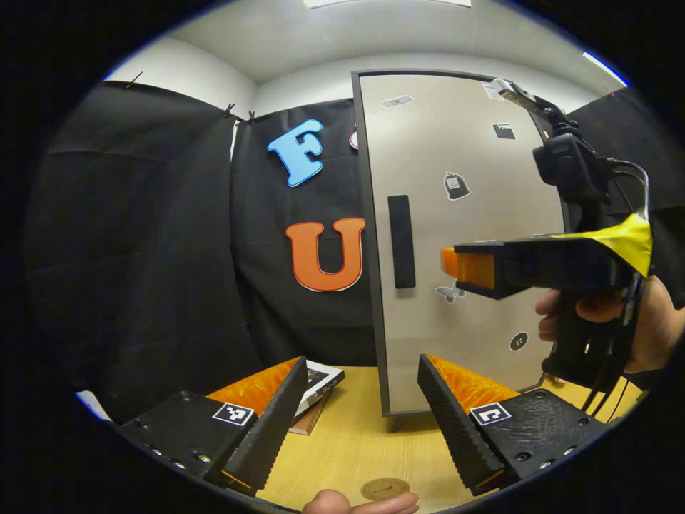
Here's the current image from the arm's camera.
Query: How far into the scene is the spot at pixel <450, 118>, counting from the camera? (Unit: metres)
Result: 0.293 m
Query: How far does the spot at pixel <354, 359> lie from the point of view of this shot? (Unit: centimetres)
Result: 80.5 cm
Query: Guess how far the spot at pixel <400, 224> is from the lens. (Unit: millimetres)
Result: 320 mm
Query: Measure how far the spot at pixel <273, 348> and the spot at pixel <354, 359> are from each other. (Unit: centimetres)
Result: 35.3 cm
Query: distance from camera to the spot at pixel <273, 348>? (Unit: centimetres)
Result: 88.5 cm
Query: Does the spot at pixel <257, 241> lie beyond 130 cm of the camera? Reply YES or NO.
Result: NO
